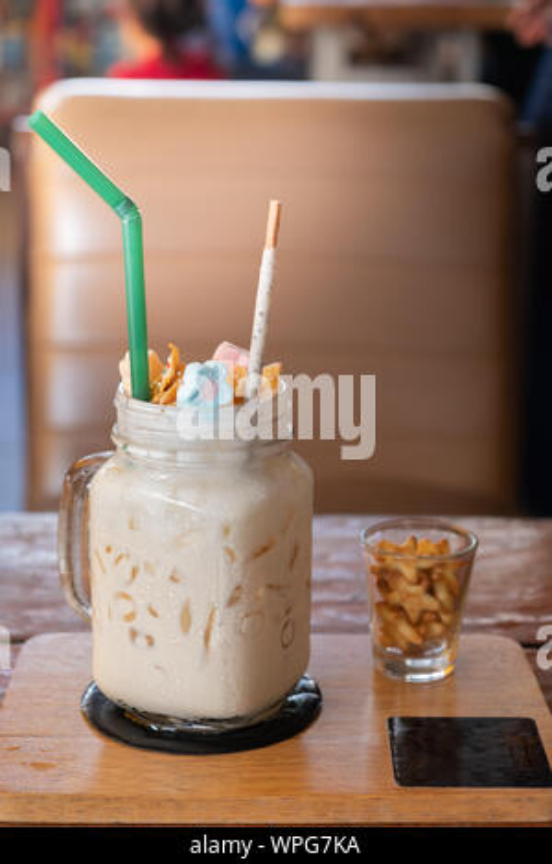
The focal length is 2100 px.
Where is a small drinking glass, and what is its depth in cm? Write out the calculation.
Position in the image: (416, 594)
Edge pixels: (414, 681), (418, 519)
Apparent span = sqrt((418 - 414)^2 + (681 - 519)^2) = 162 px
Actual span: about 6.5 cm
Depth = focal length * actual span / apparent span = 2100 * 6.5 / 162 = 84.3 cm
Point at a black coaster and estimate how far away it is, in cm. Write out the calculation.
Position in the image: (207, 741)
Edge pixels: (92, 725), (317, 716)
Apparent span = sqrt((317 - 92)^2 + (725 - 716)^2) = 225 px
Actual span: about 8.5 cm
Depth = focal length * actual span / apparent span = 2100 * 8.5 / 225 = 79.3 cm
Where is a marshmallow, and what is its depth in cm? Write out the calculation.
Position in the image: (205, 385)
Edge pixels: (177, 394), (227, 379)
Apparent span = sqrt((227 - 177)^2 + (394 - 379)^2) = 52 px
Actual span: about 1.9 cm
Depth = focal length * actual span / apparent span = 2100 * 1.9 / 52 = 76.7 cm
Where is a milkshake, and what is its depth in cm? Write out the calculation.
Position in the image: (199, 570)
Edge pixels: (173, 364), (214, 728)
Apparent span = sqrt((214 - 173)^2 + (728 - 364)^2) = 366 px
Actual span: about 13.4 cm
Depth = focal length * actual span / apparent span = 2100 * 13.4 / 366 = 76.9 cm
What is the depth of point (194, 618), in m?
0.766
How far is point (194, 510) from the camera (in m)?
0.757
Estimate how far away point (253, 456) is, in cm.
76.6
